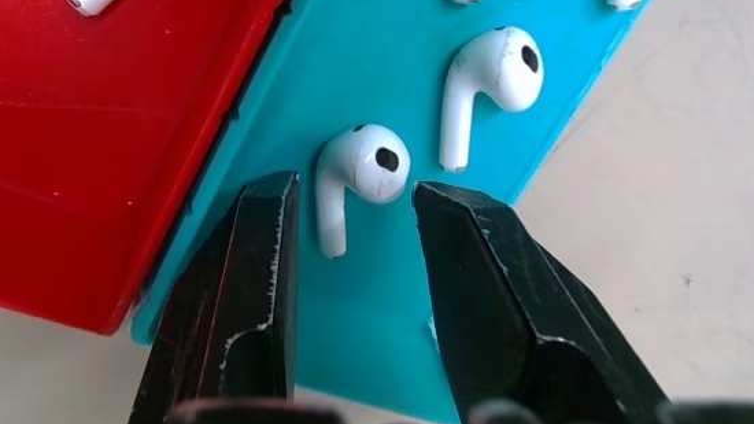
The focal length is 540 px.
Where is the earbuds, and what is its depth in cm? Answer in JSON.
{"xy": [351, 179], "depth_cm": 10.2}
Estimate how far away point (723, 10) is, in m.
0.124
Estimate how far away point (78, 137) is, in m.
0.098
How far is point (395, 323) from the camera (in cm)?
11.1
